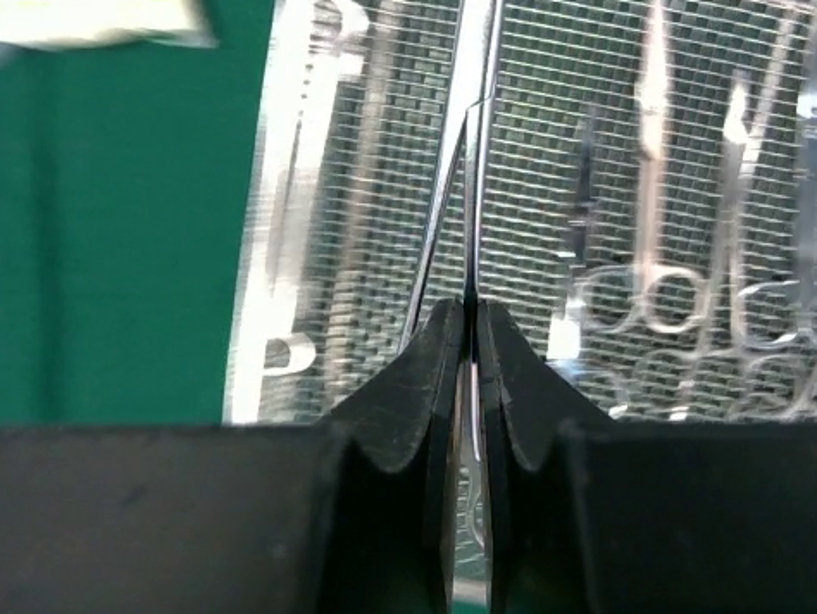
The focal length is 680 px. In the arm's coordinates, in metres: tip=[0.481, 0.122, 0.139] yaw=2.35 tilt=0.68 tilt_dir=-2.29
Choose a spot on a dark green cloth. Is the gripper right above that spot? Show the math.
Dark green cloth: at (87, 171)
Spot straight below the gripper: (480, 206)
Gap right in the image ≈ -0.163 m
Gap up in the image ≈ 0.013 m
Image right, in the arm's axes = (cos(yaw), sin(yaw)) = (cos(2.35), sin(2.35)) = (-0.703, 0.711)
Image up, in the arm's axes = (-sin(yaw), cos(yaw)) = (-0.711, -0.703)
Move = gap right × image right + gap up × image up = -0.163 × (-0.703, 0.711) + 0.013 × (-0.711, -0.703) = (0.105, -0.125) m
Goal = tip + move = (0.481, 0.122) + (0.105, -0.125) = (0.586, -0.003) m
Distance to move = √(0.105² + (-0.125)²) = 0.163 m
Lined up (within 0.02 m)? 0.163 ≥ 0.02, so no
